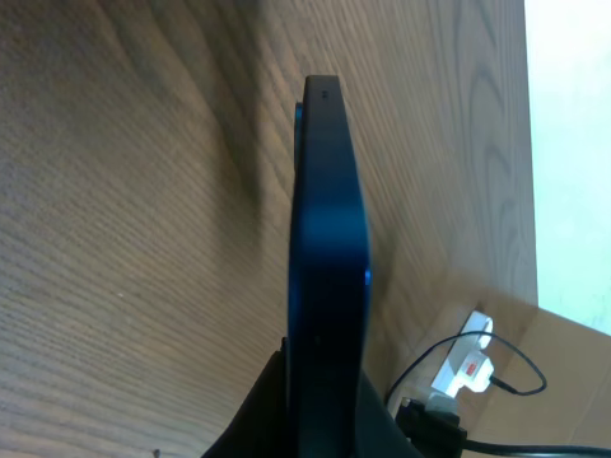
Query: What is the depth value of the spot at x=517, y=93? Round it. Reply in plain English.
Result: Estimated at 47 cm.
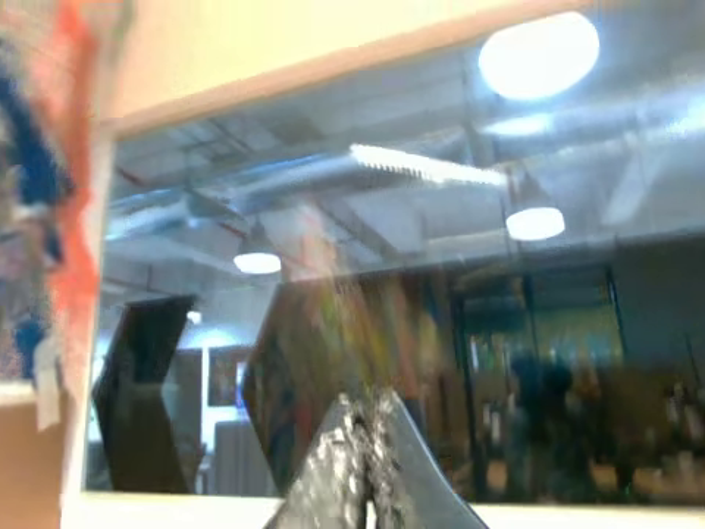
Query: What is the depth value of the spot at x=460, y=25? Round it. Reply in plain English.
Result: Estimated at 88 cm.
